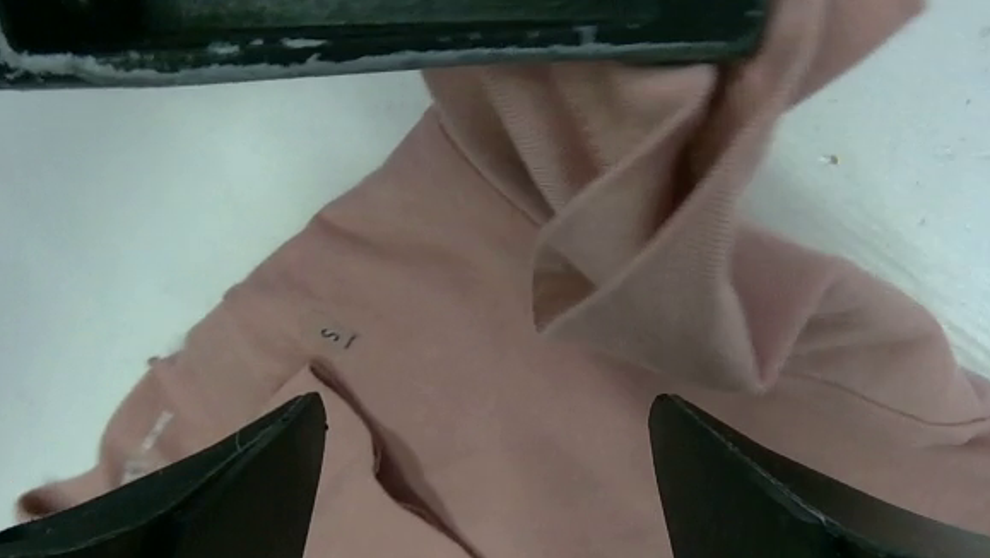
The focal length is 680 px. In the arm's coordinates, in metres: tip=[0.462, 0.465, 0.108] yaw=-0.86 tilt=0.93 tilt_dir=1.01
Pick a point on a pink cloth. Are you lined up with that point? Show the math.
Pink cloth: pixel (845, 373)
Spot straight below the gripper: (582, 379)
Gap right in the image ≈ 0.081 m
Gap up in the image ≈ 0.004 m
Image right, in the arm's axes = (cos(yaw), sin(yaw)) = (cos(-0.86), sin(-0.86)) = (0.652, -0.758)
Image up, in the arm's axes = (-sin(yaw), cos(yaw)) = (0.758, 0.652)
Move = gap right × image right + gap up × image up = 0.081 × (0.652, -0.758) + 0.004 × (0.758, 0.652) = (0.056, -0.059) m
Target = tip + move = (0.462, 0.465) + (0.056, -0.059) = (0.518, 0.406) m
Length of the move = √(0.056² + (-0.059)²) = 0.081 m
Lined up (within 0.02 m)? 0.081 ≥ 0.02, so no
